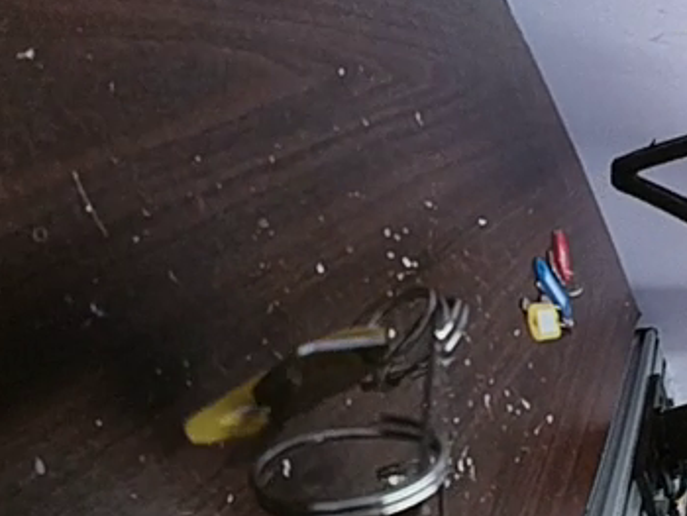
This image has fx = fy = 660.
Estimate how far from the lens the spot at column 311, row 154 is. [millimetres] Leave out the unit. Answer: 244
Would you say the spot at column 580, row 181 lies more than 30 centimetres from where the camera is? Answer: yes
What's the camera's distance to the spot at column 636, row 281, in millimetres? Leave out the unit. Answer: 717
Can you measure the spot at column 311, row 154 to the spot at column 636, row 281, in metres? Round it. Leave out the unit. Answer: 0.59
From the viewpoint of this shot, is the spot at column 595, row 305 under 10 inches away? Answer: no
